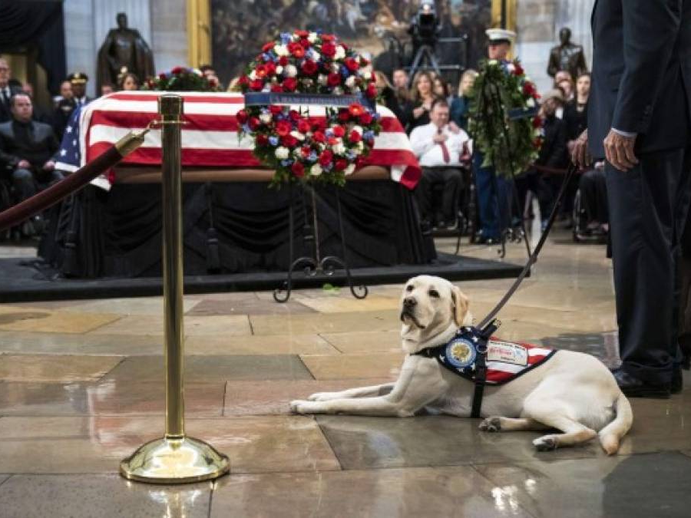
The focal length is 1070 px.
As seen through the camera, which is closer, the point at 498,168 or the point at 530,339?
the point at 530,339

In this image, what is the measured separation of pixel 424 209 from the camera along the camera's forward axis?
564 inches

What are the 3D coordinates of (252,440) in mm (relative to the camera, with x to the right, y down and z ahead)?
(-353, 689, 4068)

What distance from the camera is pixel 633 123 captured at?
4703 millimetres

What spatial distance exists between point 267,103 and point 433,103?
24.0ft

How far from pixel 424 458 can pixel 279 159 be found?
490 centimetres

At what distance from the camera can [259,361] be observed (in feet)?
19.3

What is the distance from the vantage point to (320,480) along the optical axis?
355cm

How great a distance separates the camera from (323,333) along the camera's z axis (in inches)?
272

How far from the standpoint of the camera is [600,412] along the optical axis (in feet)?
13.7

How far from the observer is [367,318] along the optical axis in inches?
297

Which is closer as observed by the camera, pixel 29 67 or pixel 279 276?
pixel 279 276

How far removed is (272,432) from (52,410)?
3.65 feet

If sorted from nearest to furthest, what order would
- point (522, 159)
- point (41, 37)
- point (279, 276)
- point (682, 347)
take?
point (682, 347)
point (279, 276)
point (522, 159)
point (41, 37)

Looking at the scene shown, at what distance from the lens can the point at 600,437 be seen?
4.00 metres

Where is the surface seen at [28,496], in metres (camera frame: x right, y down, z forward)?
(-1.00, 0.74, 3.37)

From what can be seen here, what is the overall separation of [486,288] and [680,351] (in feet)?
13.3

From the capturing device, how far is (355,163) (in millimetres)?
8765

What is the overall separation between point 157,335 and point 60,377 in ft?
4.52

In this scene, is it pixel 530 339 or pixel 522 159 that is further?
pixel 522 159

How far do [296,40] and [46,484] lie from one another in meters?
5.64

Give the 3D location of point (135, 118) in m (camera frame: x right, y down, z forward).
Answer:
(-1.83, -1.23, 9.39)

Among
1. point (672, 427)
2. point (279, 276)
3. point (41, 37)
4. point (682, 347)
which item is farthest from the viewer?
point (41, 37)
